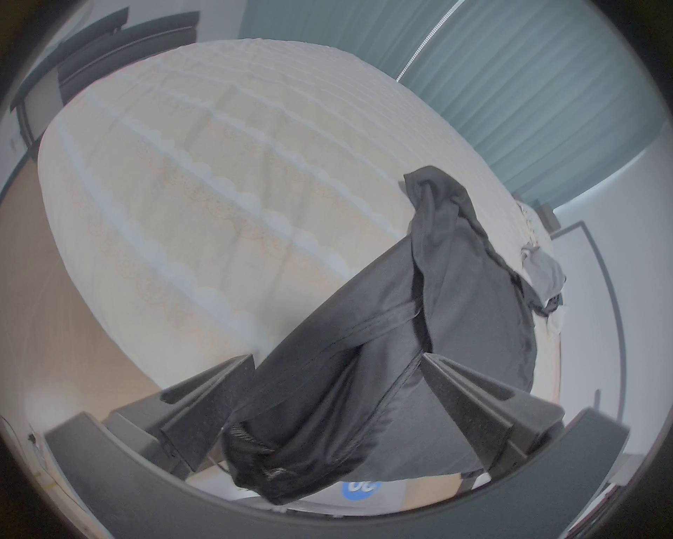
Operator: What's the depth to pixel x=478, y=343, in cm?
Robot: Pixel x=478, y=343 sits about 19.8 centimetres away.
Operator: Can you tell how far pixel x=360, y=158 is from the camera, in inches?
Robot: The depth is 8.4 inches.
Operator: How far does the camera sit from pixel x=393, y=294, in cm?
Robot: That's 15.4 centimetres.
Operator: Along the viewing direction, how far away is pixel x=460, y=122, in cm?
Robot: 96.1 centimetres, roughly.
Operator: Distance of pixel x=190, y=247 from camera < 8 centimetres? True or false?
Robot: False.
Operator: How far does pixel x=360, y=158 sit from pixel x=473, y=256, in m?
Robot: Close to 0.231 metres.
